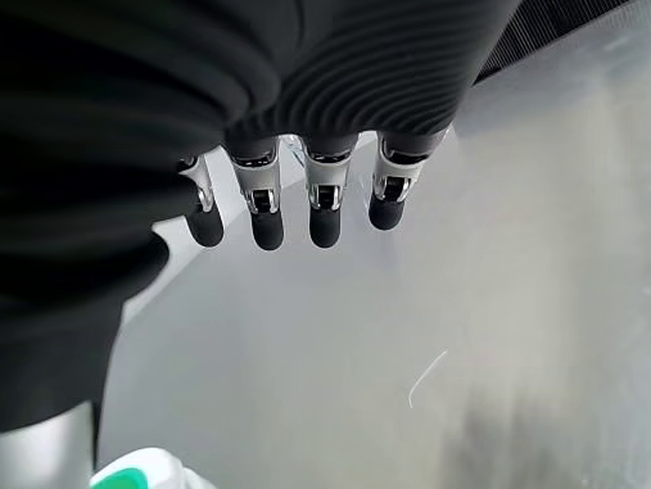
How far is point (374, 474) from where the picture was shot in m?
0.174

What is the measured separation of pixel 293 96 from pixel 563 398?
149mm

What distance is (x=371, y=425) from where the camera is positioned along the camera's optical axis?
0.639 feet

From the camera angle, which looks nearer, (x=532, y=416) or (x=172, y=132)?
(x=172, y=132)

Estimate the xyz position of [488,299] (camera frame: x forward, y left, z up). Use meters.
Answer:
(0.216, -0.086, -0.030)

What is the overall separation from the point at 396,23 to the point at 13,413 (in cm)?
8.0

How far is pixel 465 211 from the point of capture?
29.6 centimetres

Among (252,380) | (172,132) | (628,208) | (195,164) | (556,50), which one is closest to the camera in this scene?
(172,132)

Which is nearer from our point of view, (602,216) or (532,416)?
(532,416)

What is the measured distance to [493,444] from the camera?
0.509 ft

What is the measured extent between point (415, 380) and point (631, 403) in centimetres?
8.7

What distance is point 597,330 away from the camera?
168mm

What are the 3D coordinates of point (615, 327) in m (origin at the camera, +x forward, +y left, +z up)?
(0.165, -0.117, -0.034)

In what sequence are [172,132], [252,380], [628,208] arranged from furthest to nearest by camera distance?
[252,380] → [628,208] → [172,132]

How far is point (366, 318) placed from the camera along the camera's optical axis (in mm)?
263

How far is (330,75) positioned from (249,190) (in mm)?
83

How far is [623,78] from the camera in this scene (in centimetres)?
31.1

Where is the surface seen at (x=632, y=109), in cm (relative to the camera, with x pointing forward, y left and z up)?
(27.5, -19.8, 8.6)

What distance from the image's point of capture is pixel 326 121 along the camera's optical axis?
9.2 cm

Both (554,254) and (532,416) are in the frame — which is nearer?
(532,416)

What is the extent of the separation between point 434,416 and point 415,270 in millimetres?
114

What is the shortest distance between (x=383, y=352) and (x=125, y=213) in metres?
0.198

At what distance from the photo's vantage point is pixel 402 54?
74mm
